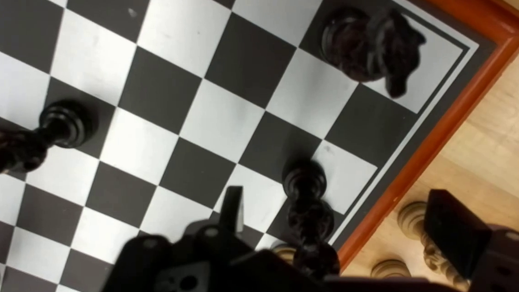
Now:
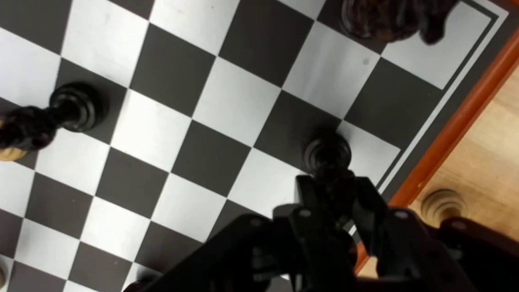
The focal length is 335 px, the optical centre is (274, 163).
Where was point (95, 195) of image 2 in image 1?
[85, 205]
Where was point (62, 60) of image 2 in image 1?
[52, 78]
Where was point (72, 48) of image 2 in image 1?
[61, 67]
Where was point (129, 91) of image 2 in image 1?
[117, 109]
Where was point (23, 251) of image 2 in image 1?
[14, 257]
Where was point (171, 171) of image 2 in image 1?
[159, 184]
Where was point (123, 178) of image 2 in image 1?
[114, 190]
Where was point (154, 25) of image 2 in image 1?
[142, 48]
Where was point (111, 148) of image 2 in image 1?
[100, 162]
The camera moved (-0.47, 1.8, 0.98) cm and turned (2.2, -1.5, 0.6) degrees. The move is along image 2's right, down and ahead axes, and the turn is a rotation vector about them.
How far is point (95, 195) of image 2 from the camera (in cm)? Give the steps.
Match in image 1: (85, 205)
Lens distortion: small
Without the rotation = (85, 205) rotated by (-2.2, 1.5, -0.6) degrees = (96, 219)
Shift in y = 219 - 195 = 24 px
Pixels from centre = 219 - 163 = 56 px
Depth = (focal length * move down - pixels from centre * move ahead) / shift = (335 * 1.8 - 56 * 0.98) / 24 = (603 - 54.88) / 24 = 548.12 / 24 = 22.8 cm
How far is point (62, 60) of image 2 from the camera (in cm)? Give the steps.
Match in image 1: (52, 78)
Lens distortion: small
Without the rotation = (52, 78) rotated by (-2.2, 1.5, -0.6) degrees = (65, 95)
Shift in y = 95 - 60 = 35 px
Pixels from centre = 95 - 163 = -68 px
Depth = (focal length * move down - pixels from centre * move ahead) / shift = (335 * 1.8 - (-68) * 0.98) / 35 = (603 - (-66.64)) / 35 = 669.64 / 35 = 19.1 cm
